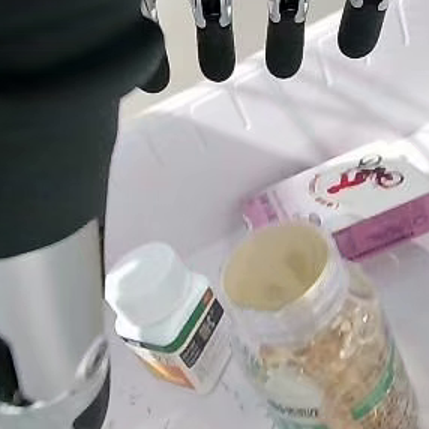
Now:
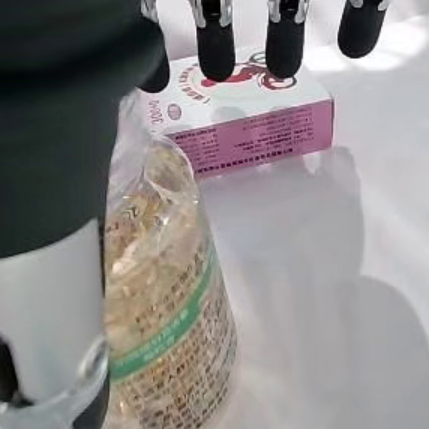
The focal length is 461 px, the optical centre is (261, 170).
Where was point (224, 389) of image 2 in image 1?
[415, 428]
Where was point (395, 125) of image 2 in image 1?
out of view
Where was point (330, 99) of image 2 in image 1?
out of view
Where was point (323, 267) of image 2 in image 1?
out of view
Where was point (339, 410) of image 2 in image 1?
out of view
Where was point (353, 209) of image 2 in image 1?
out of view
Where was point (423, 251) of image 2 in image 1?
out of view
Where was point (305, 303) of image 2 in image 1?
out of view
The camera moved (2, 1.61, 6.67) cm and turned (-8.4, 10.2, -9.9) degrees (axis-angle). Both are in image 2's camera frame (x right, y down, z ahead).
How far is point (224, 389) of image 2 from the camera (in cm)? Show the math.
Same point in image 1: (415, 428)
Lens distortion: small
Corrected for the turn = (415, 428) rotated by (8.4, -10.2, 9.9) degrees = (285, 352)
Shift in x = 285 - 224 = 61 px
Pixels from centre = 285 - 261 = 24 px
Depth = (focal length * move right - pixels from centre * move ahead) / shift = (461 * 2 - 24 * 6.67) / 61 = (922 - 160.08) / 61 = 761.92 / 61 = 12.5 cm
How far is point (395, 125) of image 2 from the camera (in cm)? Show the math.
Same point in image 1: out of view, so can't triangulate
Depth: about 23.0 cm
